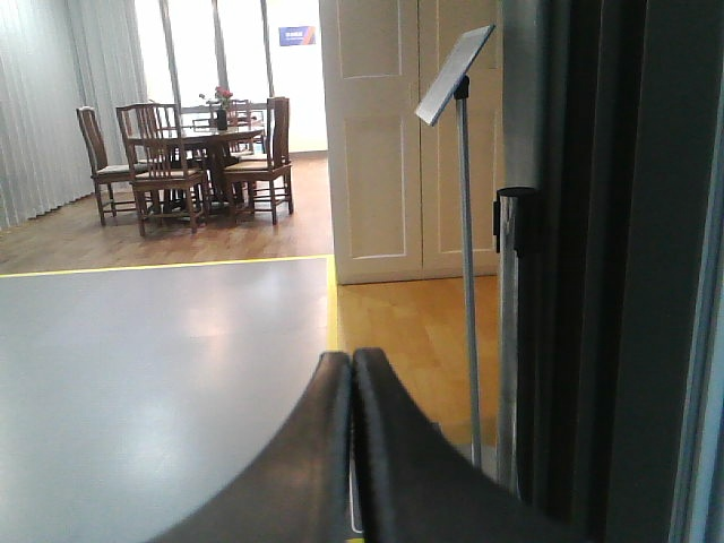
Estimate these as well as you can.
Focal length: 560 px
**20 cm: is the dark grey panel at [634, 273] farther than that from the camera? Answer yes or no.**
Yes.

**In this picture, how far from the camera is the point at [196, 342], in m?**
Roughly 2.458 m.

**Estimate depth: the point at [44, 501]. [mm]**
Roughly 1558 mm.

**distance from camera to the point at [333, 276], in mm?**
Roughly 3117 mm.

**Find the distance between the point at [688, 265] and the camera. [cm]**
Roughly 33.1 cm.

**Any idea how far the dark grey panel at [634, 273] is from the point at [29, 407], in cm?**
Roughly 221.1 cm.

